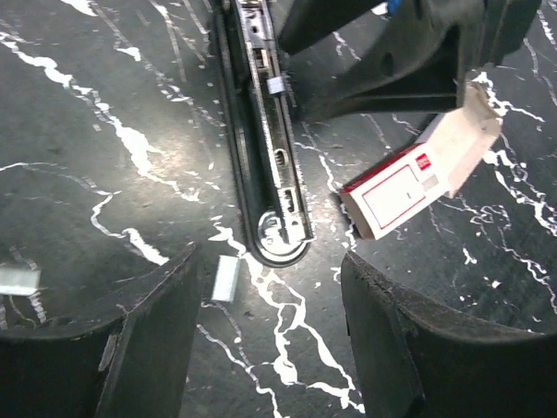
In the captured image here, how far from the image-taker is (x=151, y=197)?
20.5 centimetres

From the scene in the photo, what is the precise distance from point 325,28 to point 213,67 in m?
0.069

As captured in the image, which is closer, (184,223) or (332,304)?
(184,223)

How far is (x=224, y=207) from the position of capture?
21.7 centimetres

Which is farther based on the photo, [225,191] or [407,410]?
[225,191]

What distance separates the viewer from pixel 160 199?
206 millimetres

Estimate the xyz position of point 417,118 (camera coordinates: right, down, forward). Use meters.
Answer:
(0.100, -0.065, 0.261)

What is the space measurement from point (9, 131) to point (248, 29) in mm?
136

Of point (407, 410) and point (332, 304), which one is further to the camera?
point (332, 304)

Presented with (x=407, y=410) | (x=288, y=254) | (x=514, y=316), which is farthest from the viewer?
(x=514, y=316)

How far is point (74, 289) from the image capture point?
0.627ft

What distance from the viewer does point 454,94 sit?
0.527 ft

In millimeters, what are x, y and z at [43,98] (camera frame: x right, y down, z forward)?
(-124, -59, 189)

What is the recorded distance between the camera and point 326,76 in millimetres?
239

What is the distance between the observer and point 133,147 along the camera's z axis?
7.96 inches

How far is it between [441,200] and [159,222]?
197 mm

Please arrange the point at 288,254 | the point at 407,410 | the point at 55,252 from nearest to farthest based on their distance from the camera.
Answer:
the point at 407,410
the point at 55,252
the point at 288,254

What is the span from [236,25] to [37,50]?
10.7 cm

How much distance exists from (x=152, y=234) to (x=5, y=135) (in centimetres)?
9.0

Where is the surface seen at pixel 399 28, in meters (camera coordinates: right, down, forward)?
(0.039, -0.059, 0.118)

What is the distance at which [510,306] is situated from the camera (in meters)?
0.285

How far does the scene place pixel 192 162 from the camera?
212 millimetres

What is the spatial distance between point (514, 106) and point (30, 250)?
352 mm
